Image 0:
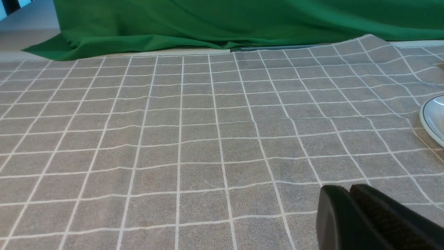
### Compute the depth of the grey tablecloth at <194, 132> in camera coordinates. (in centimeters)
around 39.8 centimeters

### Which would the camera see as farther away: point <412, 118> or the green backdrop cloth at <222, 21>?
the green backdrop cloth at <222, 21>

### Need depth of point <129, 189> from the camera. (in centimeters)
around 32.0 centimeters

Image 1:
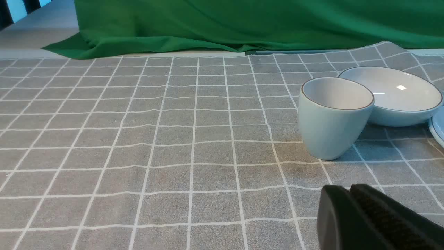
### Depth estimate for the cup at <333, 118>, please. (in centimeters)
around 30.9 centimeters

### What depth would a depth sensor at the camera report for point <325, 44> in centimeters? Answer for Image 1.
around 62.6 centimeters

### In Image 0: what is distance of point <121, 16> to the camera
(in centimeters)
around 57.6 centimeters

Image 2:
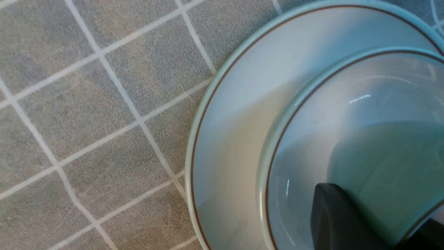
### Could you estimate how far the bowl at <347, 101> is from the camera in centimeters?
around 17.0 centimeters

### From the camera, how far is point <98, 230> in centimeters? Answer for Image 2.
around 16.5 centimeters

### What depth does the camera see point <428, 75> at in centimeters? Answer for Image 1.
around 52.3 centimeters

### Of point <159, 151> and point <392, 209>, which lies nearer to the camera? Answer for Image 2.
point <392, 209>

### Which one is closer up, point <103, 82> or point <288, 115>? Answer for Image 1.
point <288, 115>

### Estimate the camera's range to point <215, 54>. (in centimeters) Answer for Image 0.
around 60.7 centimeters

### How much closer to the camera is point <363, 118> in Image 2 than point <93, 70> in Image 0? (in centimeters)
38.4 centimeters

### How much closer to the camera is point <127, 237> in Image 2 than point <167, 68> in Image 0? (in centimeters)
38.9 centimeters

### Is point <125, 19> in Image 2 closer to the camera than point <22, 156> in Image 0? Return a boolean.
true

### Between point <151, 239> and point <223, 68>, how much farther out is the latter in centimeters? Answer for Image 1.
around 29.1 centimeters

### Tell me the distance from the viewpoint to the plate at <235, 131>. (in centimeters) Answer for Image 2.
around 16.1 centimeters

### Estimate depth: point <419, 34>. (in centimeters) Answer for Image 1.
around 63.1 centimeters

